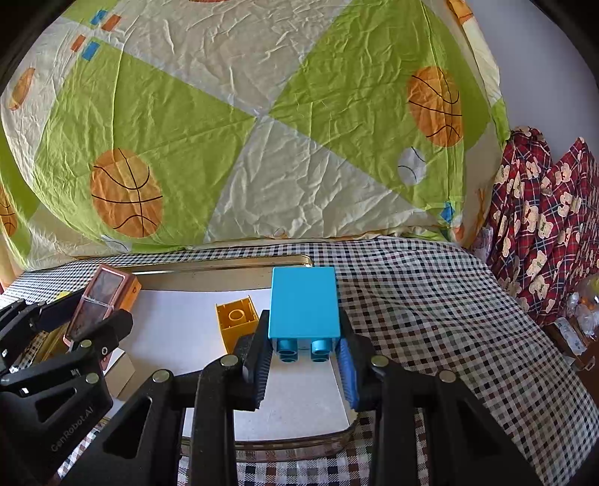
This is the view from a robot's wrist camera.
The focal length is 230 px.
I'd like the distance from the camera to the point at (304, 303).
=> about 103 millimetres
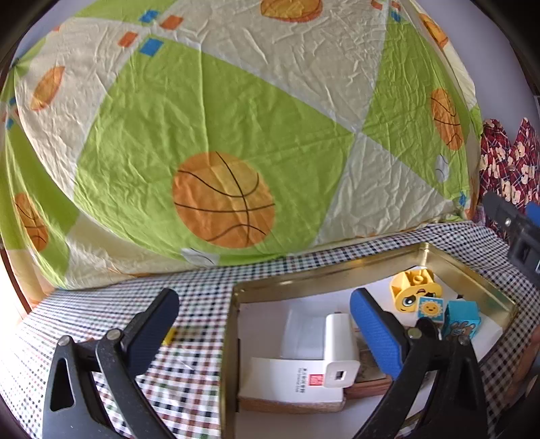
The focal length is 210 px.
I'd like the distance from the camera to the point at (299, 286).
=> about 246 millimetres
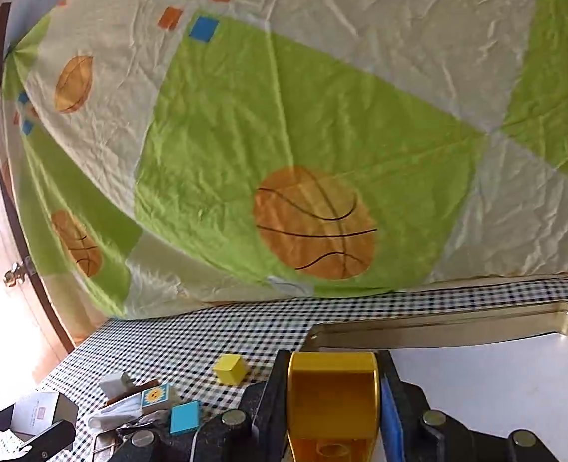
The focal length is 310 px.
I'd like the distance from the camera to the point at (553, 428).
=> about 127 millimetres
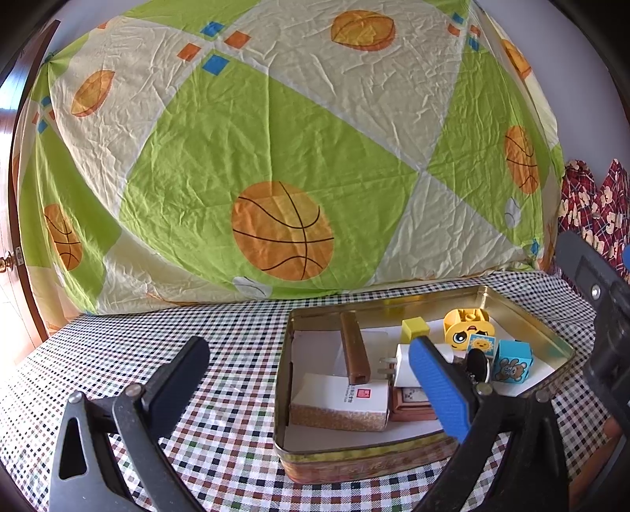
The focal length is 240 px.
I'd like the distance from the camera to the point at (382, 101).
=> about 310 millimetres
